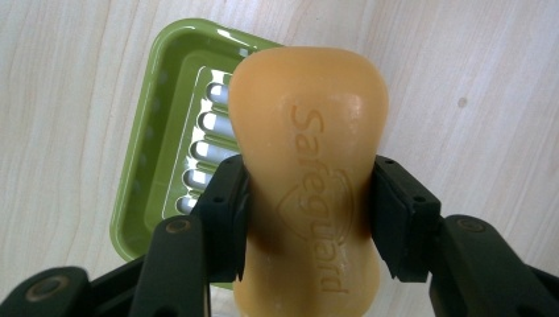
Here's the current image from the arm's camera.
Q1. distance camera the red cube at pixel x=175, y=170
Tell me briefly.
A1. I don't see a red cube.

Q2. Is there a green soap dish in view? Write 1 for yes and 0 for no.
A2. 1

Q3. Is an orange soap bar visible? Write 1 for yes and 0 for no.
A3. 1

